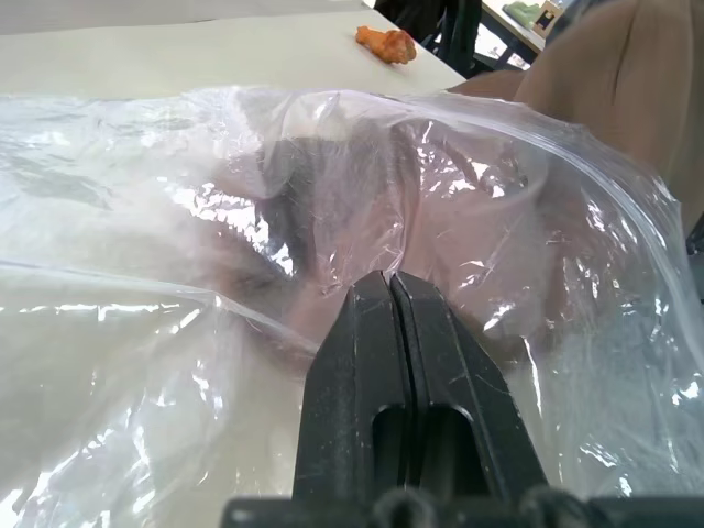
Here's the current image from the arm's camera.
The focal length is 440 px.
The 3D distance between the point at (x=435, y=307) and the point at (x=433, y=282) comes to 4.0 cm.
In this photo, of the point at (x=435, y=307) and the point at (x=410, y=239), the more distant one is the point at (x=410, y=239).
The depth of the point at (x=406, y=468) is 6.6 cm.
